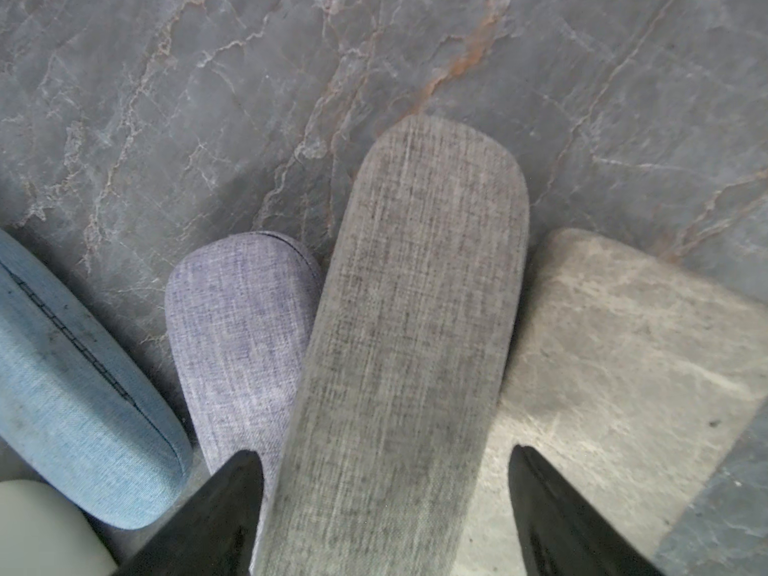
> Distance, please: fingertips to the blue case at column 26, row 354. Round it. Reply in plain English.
The separation between the fingertips and the blue case at column 26, row 354 measures 16 cm.
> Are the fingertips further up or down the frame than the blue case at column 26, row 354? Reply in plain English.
In the frame, the fingertips appear further down.
